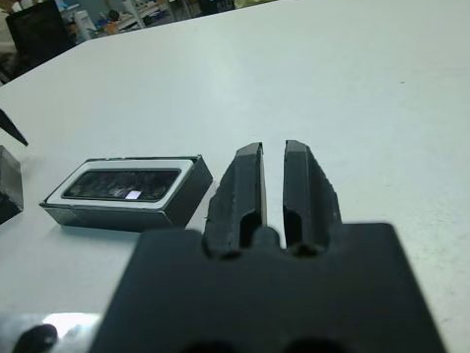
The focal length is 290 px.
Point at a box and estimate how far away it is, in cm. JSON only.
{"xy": [133, 194], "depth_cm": 18.1}
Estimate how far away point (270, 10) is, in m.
0.558
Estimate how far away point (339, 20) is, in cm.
41.0
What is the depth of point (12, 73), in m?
1.831
